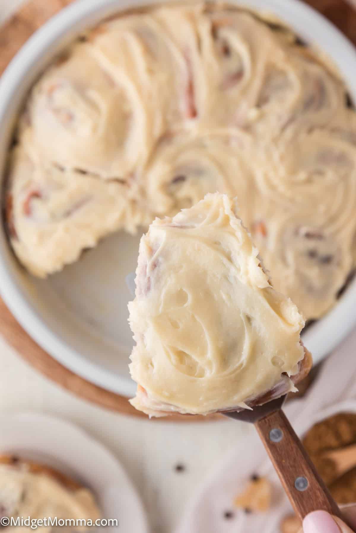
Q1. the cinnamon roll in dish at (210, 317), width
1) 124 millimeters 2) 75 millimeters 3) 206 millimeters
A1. 2)

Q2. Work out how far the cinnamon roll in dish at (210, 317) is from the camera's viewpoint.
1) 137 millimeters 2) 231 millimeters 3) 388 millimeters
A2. 3)

